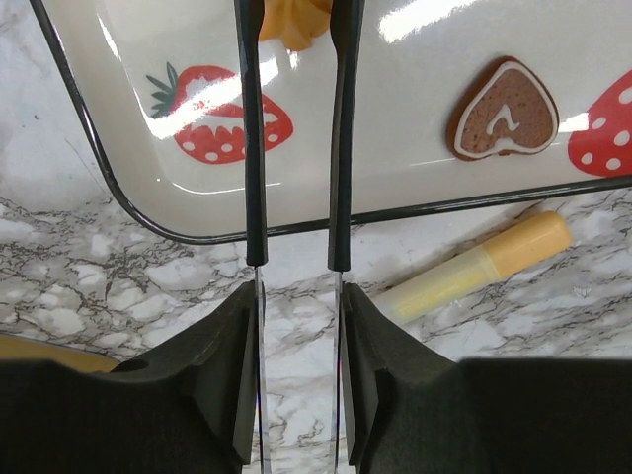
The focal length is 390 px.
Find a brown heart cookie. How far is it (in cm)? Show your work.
Location: (506, 116)
Edge pixels: (469, 89), (533, 153)
Span in the image = sqrt((533 - 469)**2 + (153 - 89)**2) = 91 px
True span ~ 4.4 cm
Distance from the camera = focal length * true span / span in the image = 390 * 4.4 / 91 = 18.9 cm
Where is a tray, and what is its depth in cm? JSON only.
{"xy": [150, 66], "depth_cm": 17.6}
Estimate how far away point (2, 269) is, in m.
0.233
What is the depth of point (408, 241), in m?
0.220
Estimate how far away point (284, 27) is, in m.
0.164
